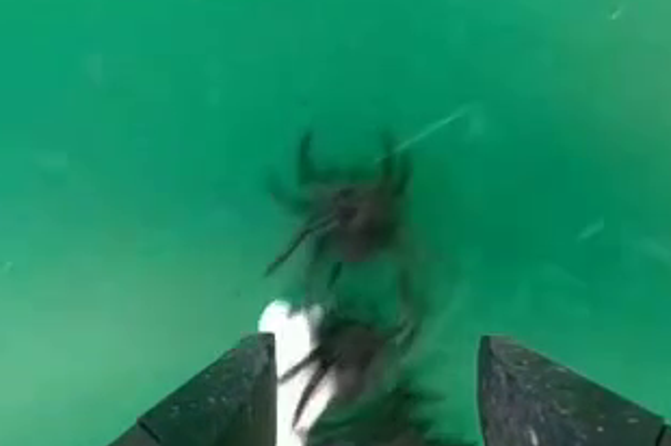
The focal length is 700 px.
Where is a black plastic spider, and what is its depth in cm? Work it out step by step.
Pixel: (349, 206)
Opposite edges: (285, 204), (402, 213)
Size in pixels = √((402 - 285)² + (213 - 204)²) = 117 px
Real size ≈ 2.2 cm
Depth = focal length × real size / size in pixels = 700 × 2.2 / 117 = 13.2 cm
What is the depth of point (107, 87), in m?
0.133
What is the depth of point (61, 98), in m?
0.135
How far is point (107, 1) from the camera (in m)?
0.129
